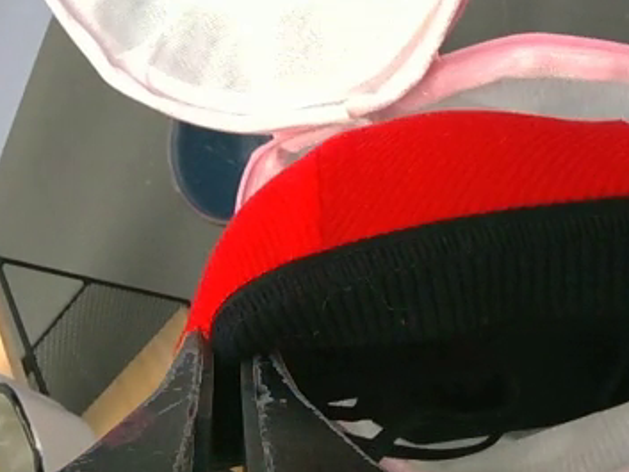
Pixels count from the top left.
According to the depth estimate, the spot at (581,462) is 17.1 centimetres from the camera.
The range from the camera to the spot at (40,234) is 62.4 centimetres.
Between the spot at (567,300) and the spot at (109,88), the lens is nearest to the spot at (567,300).
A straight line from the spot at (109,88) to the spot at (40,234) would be 14.8 centimetres long.
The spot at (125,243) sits 55.1 centimetres from the camera.
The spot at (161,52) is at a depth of 22.7 centimetres.
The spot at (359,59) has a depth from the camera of 21.4 centimetres.
